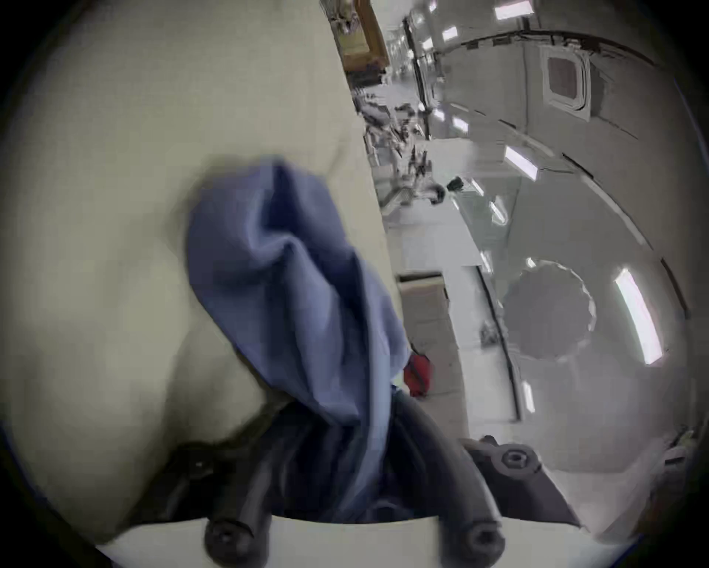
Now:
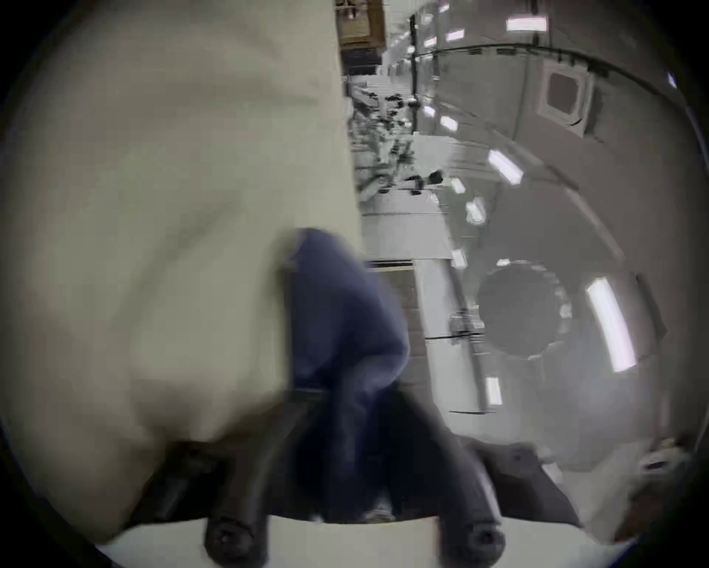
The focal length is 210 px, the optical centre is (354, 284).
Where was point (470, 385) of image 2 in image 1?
[504, 393]
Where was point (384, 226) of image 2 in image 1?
[409, 238]
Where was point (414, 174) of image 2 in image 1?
[434, 183]
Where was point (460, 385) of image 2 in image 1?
[493, 392]
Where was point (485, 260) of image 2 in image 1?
[511, 264]
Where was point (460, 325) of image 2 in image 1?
[491, 332]
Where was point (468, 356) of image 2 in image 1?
[501, 363]
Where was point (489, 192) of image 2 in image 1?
[508, 191]
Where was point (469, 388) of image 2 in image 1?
[504, 396]
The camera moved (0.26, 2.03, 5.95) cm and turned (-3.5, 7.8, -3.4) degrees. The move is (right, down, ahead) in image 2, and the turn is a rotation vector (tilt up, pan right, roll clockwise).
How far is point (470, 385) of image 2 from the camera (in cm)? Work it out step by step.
Match in image 1: (504, 393)
Lens distortion: too large to triangulate
Estimated depth: about 538.5 cm
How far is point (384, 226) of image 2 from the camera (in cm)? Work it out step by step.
Match in image 1: (409, 238)
Lens distortion: small
Corrected for the turn = (409, 238) rotated by (3.5, -7.8, 3.4) degrees = (383, 228)
Parallax in y = 228 - 226 = 2 px, too small to triangulate
Estimated depth: about 336.4 cm
